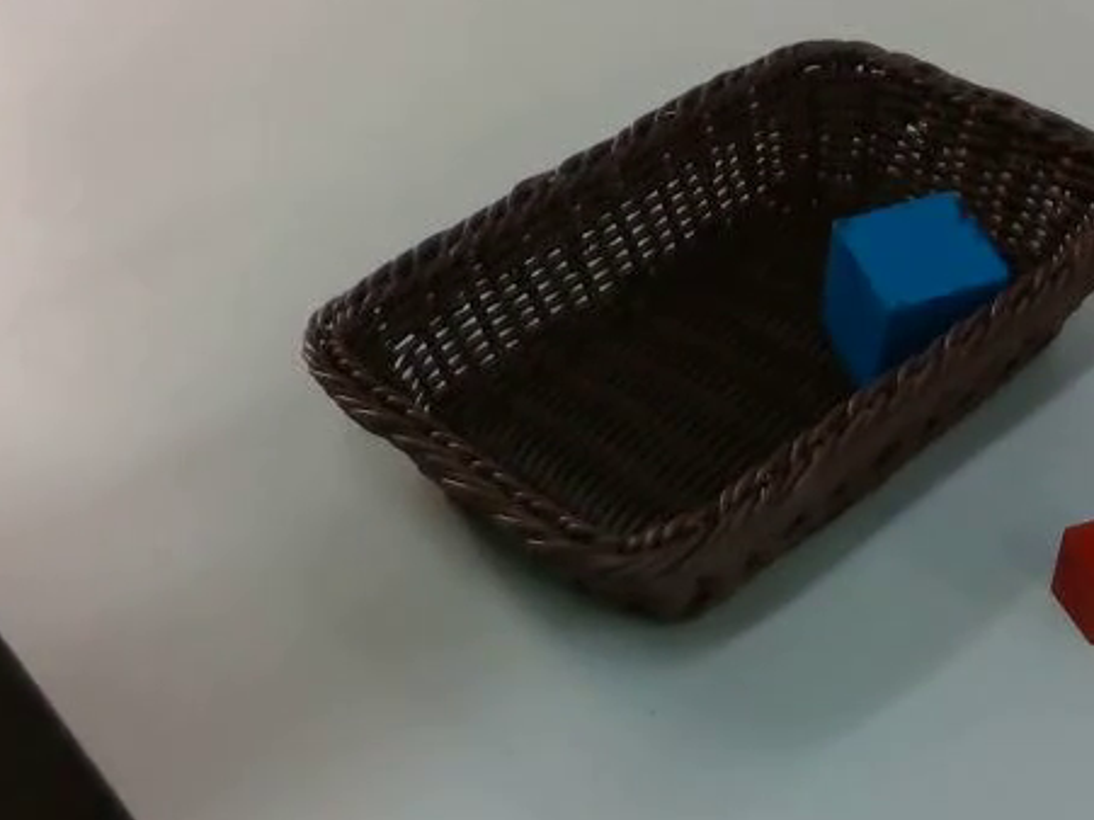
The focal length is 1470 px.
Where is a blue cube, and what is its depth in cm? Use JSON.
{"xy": [910, 265], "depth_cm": 53.5}
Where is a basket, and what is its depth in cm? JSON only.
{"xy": [597, 360], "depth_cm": 59.9}
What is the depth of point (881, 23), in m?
0.78
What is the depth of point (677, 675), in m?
0.50
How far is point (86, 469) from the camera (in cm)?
58.3
